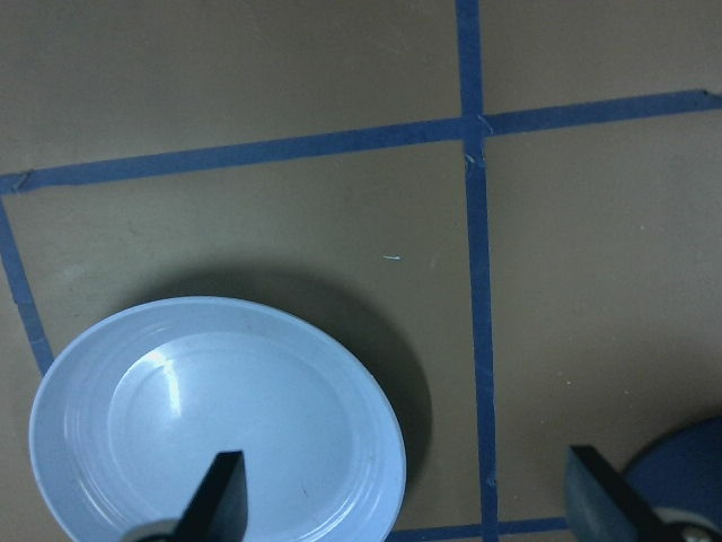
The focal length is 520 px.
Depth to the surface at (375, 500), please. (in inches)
Maybe 11.5in.
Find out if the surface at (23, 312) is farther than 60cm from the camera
No.
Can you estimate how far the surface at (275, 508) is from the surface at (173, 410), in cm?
Roughly 8.5cm in a straight line.
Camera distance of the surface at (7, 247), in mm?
It's 267mm away.
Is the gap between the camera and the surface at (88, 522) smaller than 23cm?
No.
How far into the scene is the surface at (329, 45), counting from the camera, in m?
0.234m or so.
